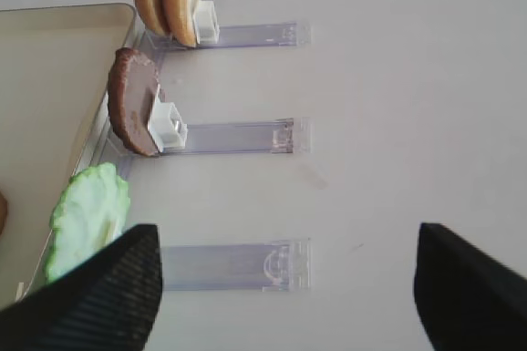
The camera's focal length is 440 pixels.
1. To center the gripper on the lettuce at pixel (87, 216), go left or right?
left
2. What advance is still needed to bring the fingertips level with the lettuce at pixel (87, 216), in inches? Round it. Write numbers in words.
five inches
